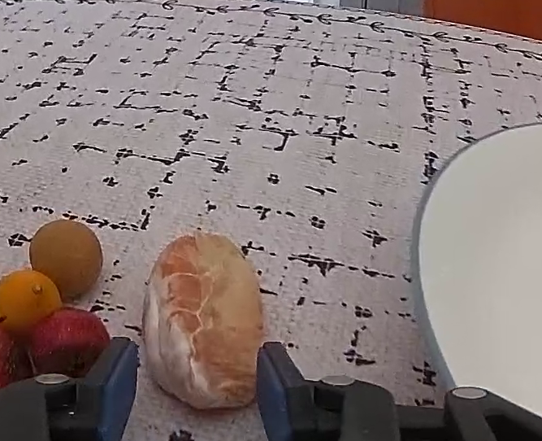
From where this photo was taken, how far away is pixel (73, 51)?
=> around 358 millimetres
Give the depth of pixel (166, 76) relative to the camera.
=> around 325 millimetres
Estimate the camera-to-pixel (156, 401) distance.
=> around 166 millimetres
